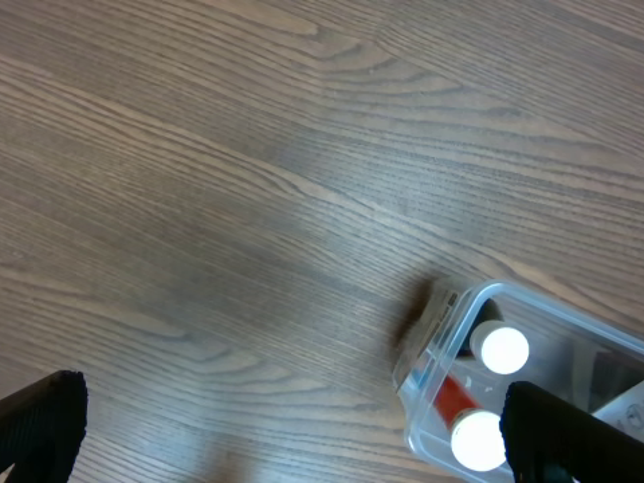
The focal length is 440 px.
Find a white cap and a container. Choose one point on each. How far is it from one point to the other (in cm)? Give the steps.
White cap: at (498, 341), depth ≈ 26.5 cm
Container: at (569, 357), depth ≈ 36.5 cm
Difference across the image ≈ 11.4 cm
Depth difference = 36.5 - 26.5 = 10.0 cm
Total distance = sqrt(difference across the image^2 + depth difference^2) = sqrt(11.4^2 + 10.0^2) = 15.2 cm
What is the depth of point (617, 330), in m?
0.382
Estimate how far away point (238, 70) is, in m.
0.362
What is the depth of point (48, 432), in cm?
8.2
